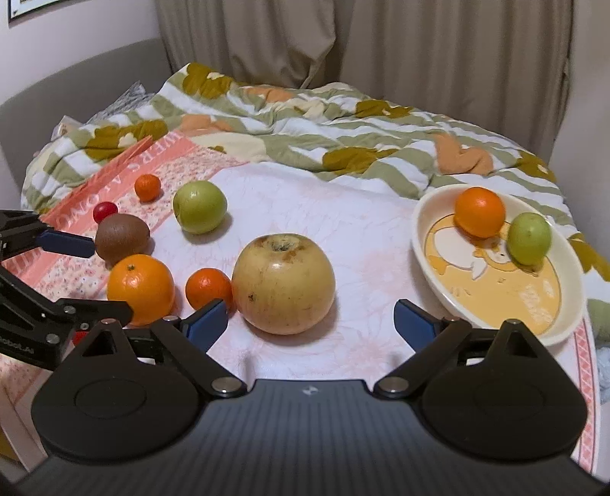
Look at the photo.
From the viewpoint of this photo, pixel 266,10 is 1.024m away.
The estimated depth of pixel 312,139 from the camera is 0.810m.
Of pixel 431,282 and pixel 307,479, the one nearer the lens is pixel 307,479.
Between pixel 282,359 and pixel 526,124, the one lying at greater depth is pixel 526,124.
